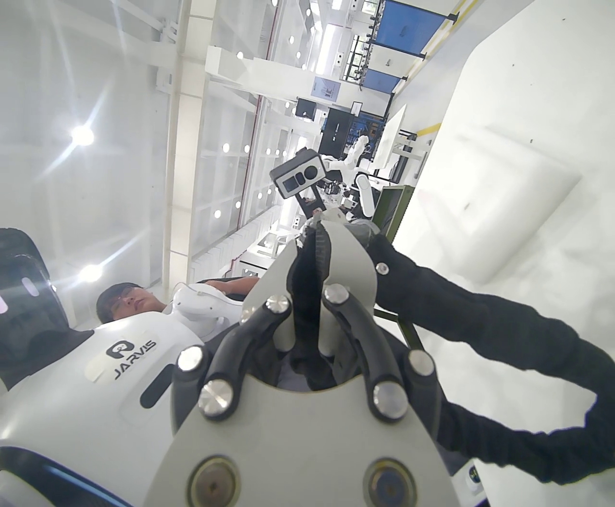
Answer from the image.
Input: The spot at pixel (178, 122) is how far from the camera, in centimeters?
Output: Approx. 369.4 cm
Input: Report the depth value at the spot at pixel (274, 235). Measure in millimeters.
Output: Approx. 5516 mm
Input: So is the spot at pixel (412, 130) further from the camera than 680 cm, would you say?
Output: No
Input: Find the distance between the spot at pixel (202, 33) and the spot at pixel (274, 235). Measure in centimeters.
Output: Approx. 384.1 cm
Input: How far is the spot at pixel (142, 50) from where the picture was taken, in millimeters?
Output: Approx. 2934 mm
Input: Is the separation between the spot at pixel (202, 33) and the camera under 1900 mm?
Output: No
